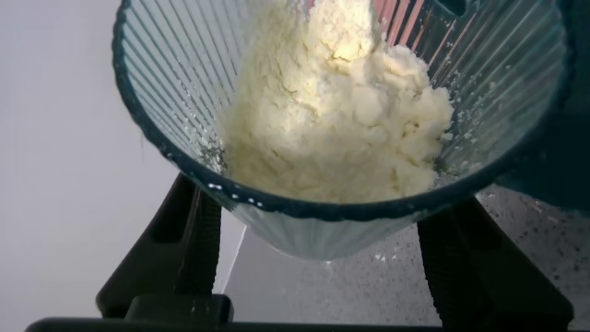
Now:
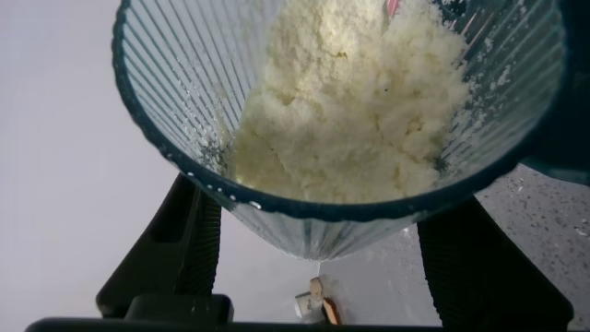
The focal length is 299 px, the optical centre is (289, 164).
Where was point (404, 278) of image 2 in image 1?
[316, 313]
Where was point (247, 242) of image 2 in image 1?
hidden
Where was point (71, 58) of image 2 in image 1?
out of view
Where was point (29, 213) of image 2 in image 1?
out of view
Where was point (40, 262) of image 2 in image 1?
out of view
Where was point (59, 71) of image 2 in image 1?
out of view
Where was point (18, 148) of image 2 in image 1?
out of view
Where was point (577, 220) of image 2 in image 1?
hidden
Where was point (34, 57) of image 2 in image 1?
out of view
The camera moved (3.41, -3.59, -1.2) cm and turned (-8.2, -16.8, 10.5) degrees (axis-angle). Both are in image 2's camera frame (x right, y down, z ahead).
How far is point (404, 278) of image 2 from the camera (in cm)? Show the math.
Match in image 1: (316, 313)
Lens distortion: small
Without the rotation = (316, 313) rotated by (8.2, 16.8, -10.5) degrees = (429, 257)
Shift in x = 429 - 404 = 25 px
Pixels from centre = 429 - 289 = 140 px
Depth = (focal length * move right - pixels from centre * move ahead) / shift = (299 * 3.41 - 140 * (-1.2)) / 25 = (1019.59 - (-168)) / 25 = 1187.59 / 25 = 47.5 cm
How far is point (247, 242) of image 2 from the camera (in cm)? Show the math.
Match in image 1: hidden, so can't triangulate
Depth by eye ≈ 90.8 cm
